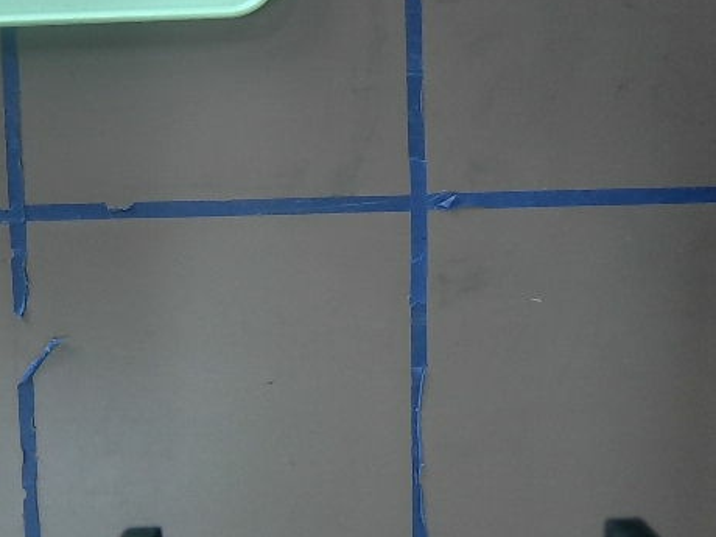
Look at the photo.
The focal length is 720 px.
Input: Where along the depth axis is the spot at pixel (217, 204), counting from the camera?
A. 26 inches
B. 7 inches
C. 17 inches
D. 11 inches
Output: C.
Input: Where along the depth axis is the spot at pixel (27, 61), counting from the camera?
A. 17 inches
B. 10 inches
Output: A.
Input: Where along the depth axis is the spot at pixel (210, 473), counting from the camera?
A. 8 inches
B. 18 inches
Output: B.
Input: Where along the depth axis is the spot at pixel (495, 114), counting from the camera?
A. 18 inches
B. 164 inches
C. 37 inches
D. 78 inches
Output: A.
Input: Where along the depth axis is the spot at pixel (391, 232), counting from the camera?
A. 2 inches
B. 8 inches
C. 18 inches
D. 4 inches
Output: C.
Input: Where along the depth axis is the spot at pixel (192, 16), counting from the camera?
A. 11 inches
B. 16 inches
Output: B.
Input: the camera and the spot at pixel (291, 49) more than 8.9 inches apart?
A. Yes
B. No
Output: A.
